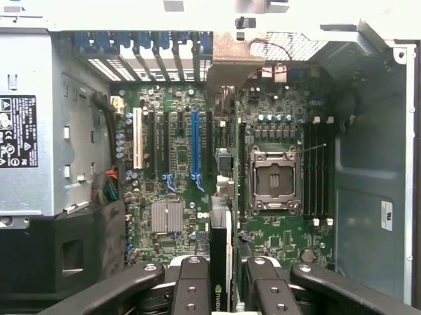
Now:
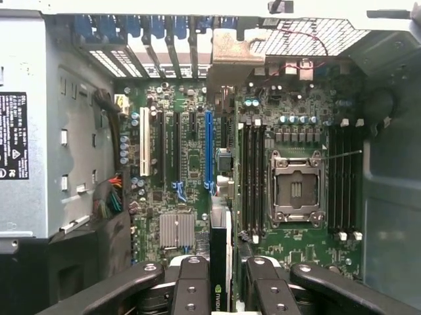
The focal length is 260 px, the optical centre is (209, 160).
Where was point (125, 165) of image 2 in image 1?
[121, 159]
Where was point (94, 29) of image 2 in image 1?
[91, 41]
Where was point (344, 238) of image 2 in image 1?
[317, 223]
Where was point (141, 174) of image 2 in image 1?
[135, 167]
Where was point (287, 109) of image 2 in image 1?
[265, 109]
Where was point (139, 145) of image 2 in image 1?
[132, 141]
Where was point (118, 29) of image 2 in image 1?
[111, 41]
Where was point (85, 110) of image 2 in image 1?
[84, 110]
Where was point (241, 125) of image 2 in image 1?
[223, 122]
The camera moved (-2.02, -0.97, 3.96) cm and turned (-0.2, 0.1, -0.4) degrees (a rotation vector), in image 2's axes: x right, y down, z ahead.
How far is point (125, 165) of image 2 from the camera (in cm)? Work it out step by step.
Match in image 1: (121, 159)
Lens distortion: small
Without the rotation = (121, 159) rotated by (0.2, -0.1, 0.4) degrees = (121, 157)
Shift in y = 157 - 165 = -8 px, too small to triangulate
Depth by eye ≈ 33.3 cm
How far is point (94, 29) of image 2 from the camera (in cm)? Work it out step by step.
Match in image 1: (91, 41)
Lens distortion: small
Without the rotation = (91, 41) rotated by (0.2, -0.1, 0.4) degrees = (91, 39)
Shift in y = 39 - 29 = 10 px
Pixels from centre = 39 - 160 = -121 px
Depth = (focal length × move down - pixels from centre × move ahead) / shift = (260 × (-0.97) - (-121) × 3.96) / 10 = (-252.2 - (-479.16)) / 10 = 226.96 / 10 = 22.7 cm
